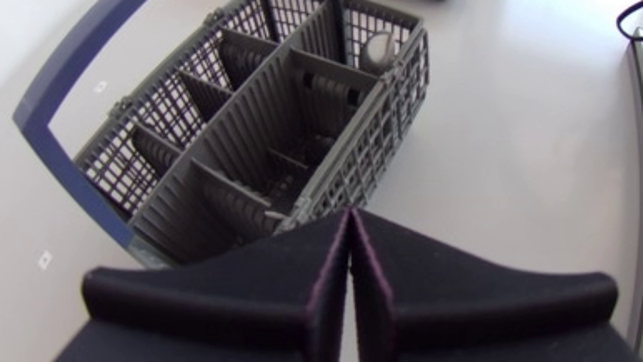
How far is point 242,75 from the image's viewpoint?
287mm

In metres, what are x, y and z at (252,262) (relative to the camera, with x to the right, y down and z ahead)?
(-0.012, 0.014, 0.065)

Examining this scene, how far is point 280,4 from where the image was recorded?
29.8 cm

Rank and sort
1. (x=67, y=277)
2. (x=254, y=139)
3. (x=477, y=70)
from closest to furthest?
(x=254, y=139) → (x=67, y=277) → (x=477, y=70)

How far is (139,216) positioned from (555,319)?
19.5 cm

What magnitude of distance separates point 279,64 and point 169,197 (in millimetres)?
111

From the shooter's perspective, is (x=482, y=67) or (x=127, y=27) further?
(x=127, y=27)

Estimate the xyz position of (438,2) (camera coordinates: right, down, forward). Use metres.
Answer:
(0.147, -0.220, 0.417)

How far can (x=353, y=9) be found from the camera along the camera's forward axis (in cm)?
26.0

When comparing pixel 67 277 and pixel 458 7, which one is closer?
pixel 67 277

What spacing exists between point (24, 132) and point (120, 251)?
233mm

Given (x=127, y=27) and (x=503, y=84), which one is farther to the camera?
(x=127, y=27)

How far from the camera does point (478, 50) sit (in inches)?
14.49

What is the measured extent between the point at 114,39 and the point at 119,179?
0.36m

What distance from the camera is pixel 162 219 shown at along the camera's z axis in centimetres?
20.3

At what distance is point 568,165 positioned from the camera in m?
0.29

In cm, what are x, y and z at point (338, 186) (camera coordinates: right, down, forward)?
(0.9, 0.3, 20.4)

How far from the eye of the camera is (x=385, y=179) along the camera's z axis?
0.31m

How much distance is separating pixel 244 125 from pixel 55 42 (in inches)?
20.91

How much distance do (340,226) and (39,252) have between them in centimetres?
38.3

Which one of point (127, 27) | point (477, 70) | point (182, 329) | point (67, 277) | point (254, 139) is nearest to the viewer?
point (182, 329)

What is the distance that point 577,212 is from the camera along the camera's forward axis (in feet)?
0.88

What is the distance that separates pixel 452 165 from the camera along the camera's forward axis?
1.009 ft
